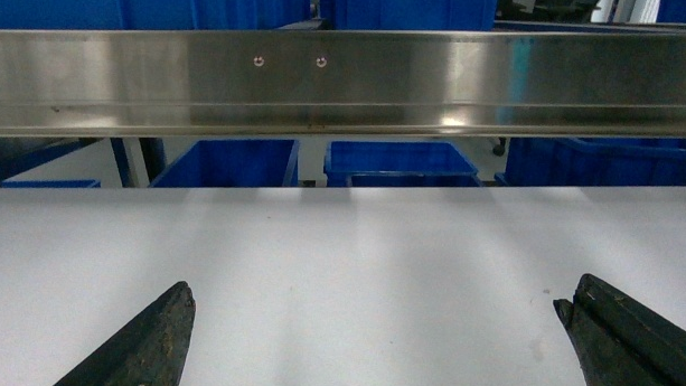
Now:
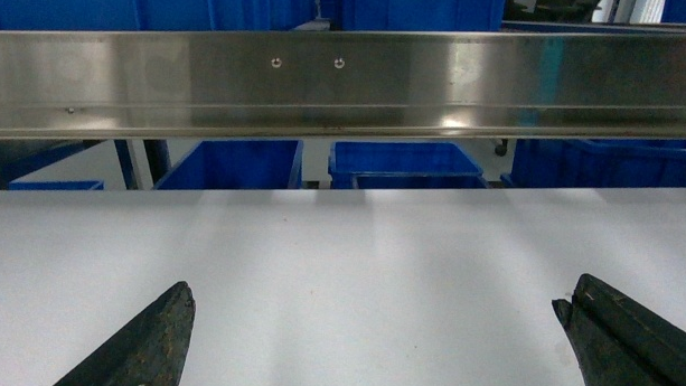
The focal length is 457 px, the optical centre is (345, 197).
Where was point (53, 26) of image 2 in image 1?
[39, 25]
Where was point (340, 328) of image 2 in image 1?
[319, 324]
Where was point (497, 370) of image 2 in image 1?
[471, 366]
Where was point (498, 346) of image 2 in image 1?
[474, 342]
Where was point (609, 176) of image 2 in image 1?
[599, 175]
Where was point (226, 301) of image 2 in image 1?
[208, 297]
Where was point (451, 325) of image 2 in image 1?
[428, 321]
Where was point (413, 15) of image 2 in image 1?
[405, 14]
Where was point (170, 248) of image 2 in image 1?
[155, 245]
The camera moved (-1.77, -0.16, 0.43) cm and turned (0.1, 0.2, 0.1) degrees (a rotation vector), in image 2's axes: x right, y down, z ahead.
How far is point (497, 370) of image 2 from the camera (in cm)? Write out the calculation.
Same point in image 1: (471, 366)
Lens distortion: small
Corrected for the turn = (471, 366) rotated by (-0.1, -0.2, -0.1) degrees = (470, 367)
Shift in x = 470 - 497 = -27 px
Pixels from centre = 470 - 345 = 125 px
Depth = (focal length * move right - pixels from centre * move ahead) / shift = (457 * (-1.77) - 125 * 0.43) / (-27) = (-808.89 - 53.75) / (-27) = -862.64 / (-27) = 31.9 cm
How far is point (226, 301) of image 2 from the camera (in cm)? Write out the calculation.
Same point in image 1: (208, 297)
Lens distortion: small
Corrected for the turn = (208, 297) rotated by (-0.1, -0.2, -0.1) degrees = (206, 298)
Shift in x = 206 - 226 = -20 px
Pixels from centre = 206 - 345 = -139 px
Depth = (focal length * move right - pixels from centre * move ahead) / shift = (457 * (-1.77) - (-139) * 0.43) / (-20) = (-808.89 - (-59.77)) / (-20) = -749.12 / (-20) = 37.5 cm
